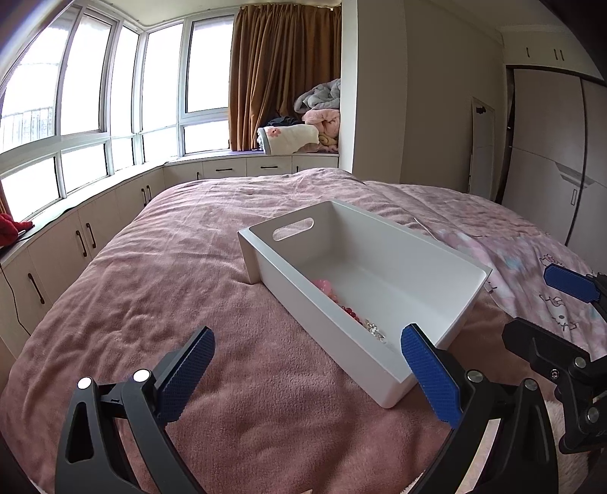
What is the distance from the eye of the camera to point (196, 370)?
0.281ft

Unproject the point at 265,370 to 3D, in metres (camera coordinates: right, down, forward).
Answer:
(-0.044, 0.118, 0.233)

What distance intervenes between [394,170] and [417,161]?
268 millimetres

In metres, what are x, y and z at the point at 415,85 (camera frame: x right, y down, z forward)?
(0.823, -1.327, 1.234)

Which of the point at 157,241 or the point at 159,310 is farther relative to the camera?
the point at 157,241

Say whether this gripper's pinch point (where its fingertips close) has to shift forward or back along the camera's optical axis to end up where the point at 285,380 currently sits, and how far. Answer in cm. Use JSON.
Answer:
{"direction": "forward", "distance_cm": 9.3}

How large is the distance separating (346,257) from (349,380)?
23.2cm

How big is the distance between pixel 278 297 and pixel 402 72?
1.717 metres

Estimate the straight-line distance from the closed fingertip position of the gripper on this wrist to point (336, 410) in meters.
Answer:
0.132

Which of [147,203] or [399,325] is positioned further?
[147,203]

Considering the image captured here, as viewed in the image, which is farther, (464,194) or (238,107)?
(238,107)

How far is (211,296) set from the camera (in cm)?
32.8

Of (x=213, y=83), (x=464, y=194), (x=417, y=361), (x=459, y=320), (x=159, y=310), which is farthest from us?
(x=213, y=83)

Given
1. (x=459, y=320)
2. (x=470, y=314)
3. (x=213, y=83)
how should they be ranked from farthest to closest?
(x=213, y=83)
(x=470, y=314)
(x=459, y=320)

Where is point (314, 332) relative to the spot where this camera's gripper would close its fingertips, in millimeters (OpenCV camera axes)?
(10, 47, 131)

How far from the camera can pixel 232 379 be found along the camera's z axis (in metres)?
0.222

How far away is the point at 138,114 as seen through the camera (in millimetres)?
1632

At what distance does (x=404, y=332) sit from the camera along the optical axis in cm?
10.7

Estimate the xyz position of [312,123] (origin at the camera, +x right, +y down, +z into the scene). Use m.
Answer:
(0.052, -1.103, 1.619)

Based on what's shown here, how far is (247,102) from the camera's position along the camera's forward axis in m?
1.723

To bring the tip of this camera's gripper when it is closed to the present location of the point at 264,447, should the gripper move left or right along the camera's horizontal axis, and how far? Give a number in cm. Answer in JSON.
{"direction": "left", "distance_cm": 3.7}

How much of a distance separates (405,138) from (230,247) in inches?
63.27

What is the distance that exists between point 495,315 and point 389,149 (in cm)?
149.3

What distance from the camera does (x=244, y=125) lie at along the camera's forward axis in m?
1.850

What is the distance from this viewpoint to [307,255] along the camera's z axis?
0.419 m

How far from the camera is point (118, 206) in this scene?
3.196 feet

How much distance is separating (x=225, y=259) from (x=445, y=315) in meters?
0.375
